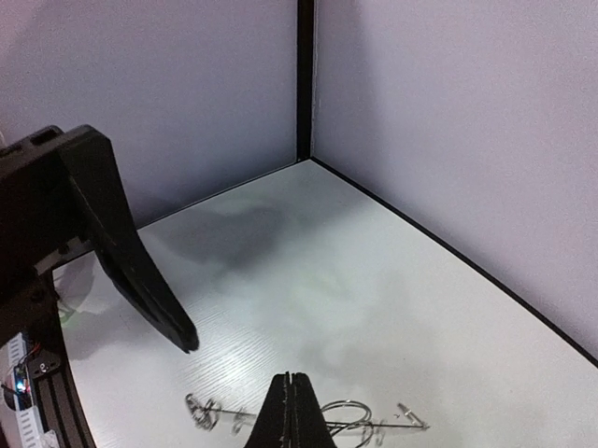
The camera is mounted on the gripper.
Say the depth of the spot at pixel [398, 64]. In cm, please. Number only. 54.6
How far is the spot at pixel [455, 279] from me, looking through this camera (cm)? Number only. 53.7
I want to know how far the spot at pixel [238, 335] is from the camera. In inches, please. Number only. 18.2
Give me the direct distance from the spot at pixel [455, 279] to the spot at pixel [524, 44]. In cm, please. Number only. 42.4
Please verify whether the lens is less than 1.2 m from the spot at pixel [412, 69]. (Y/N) Y
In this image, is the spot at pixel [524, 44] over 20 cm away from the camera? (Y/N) Y
